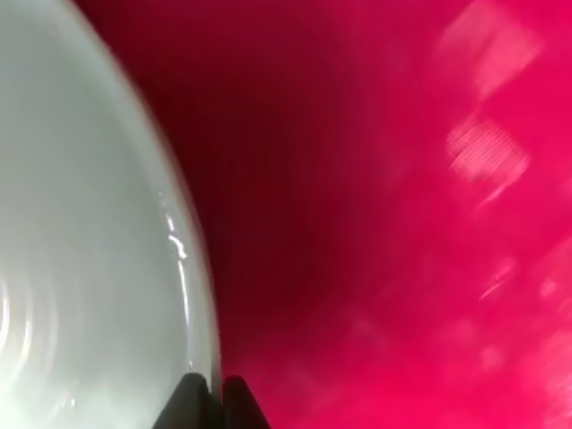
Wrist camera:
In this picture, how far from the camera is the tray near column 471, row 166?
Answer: Roughly 89 millimetres.
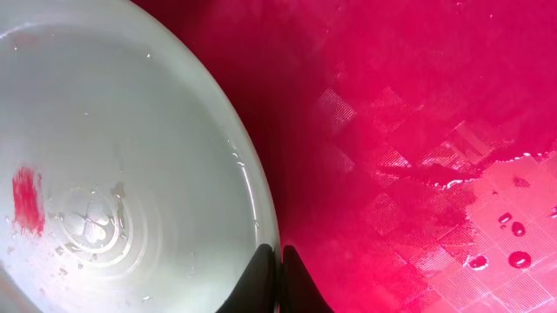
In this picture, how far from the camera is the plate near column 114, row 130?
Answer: Roughly 114 millimetres.
